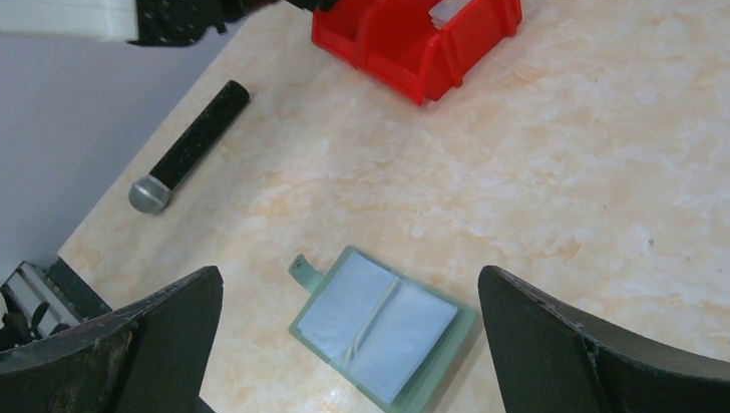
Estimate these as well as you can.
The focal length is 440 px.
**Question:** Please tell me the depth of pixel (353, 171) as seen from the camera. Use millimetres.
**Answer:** around 500 mm

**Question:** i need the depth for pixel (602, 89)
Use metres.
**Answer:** around 0.423 m

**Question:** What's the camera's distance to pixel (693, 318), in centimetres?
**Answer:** around 29.7 cm

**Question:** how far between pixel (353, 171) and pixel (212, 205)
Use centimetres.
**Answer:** around 20.6 cm

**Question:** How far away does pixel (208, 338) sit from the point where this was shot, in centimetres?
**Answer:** around 13.2 cm

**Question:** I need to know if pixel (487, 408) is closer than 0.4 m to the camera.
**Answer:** yes

